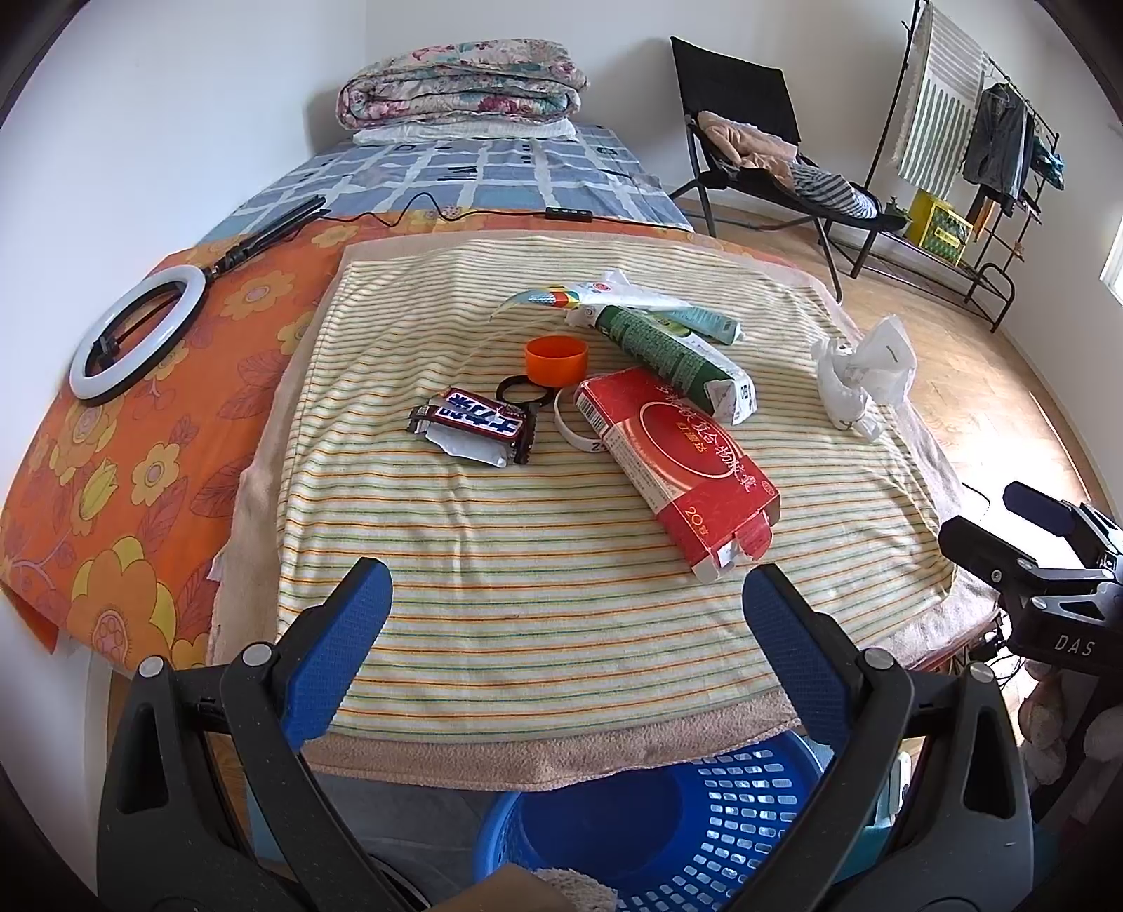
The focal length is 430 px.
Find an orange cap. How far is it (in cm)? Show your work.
Pixel: (554, 360)
Edges: (524, 363), (588, 363)
Span in pixels = 588 - 524 = 64 px
Actual span ≈ 4.5 cm
Distance = focal length × actual span / span in pixels = 430 × 4.5 / 64 = 30.2 cm
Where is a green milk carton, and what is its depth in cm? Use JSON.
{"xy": [673, 358], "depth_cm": 28.0}
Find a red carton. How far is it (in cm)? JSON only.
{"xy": [677, 462], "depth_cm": 26.0}
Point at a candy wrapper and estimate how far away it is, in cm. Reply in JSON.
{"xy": [474, 424], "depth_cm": 27.5}
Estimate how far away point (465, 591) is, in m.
0.222
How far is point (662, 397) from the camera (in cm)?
29.3
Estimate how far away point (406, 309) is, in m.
0.366
